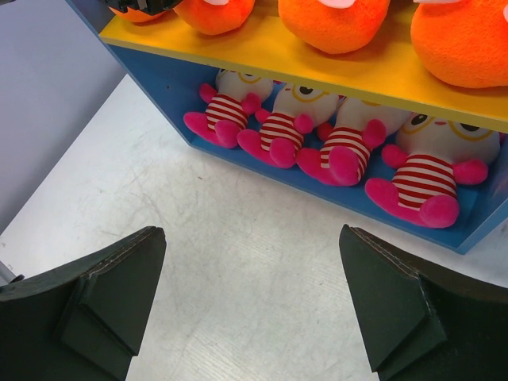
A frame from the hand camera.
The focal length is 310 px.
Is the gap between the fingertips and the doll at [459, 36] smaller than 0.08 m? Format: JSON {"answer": false}
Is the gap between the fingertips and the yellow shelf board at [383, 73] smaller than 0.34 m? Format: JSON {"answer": true}
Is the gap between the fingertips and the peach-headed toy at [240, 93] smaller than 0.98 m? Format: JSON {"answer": true}
